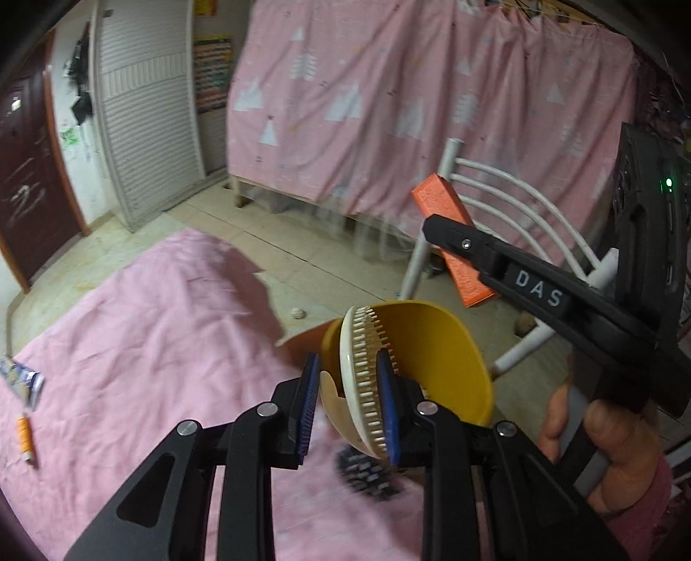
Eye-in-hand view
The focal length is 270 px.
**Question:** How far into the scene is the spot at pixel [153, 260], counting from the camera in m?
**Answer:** 0.236 m.

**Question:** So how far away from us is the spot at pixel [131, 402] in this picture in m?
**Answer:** 0.141 m.

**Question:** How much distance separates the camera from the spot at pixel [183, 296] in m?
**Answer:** 0.200 m.

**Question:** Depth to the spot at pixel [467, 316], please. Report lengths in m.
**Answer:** 1.219 m.

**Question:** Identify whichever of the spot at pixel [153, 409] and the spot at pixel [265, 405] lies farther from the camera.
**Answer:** The spot at pixel [153, 409].

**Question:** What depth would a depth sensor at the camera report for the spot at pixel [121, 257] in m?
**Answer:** 1.278 m.

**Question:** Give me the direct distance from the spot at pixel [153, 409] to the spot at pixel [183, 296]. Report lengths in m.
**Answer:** 0.101 m.

